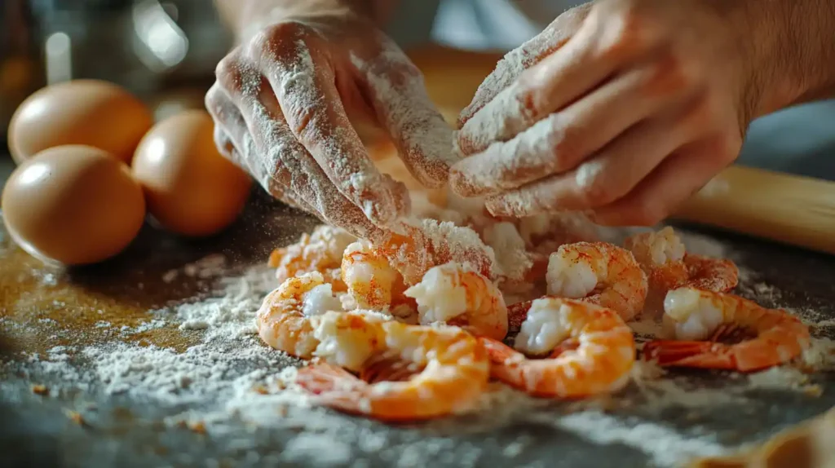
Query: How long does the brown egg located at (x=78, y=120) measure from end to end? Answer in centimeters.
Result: Approximately 6.3cm
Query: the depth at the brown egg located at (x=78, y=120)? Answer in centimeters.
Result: Approximately 50.9cm
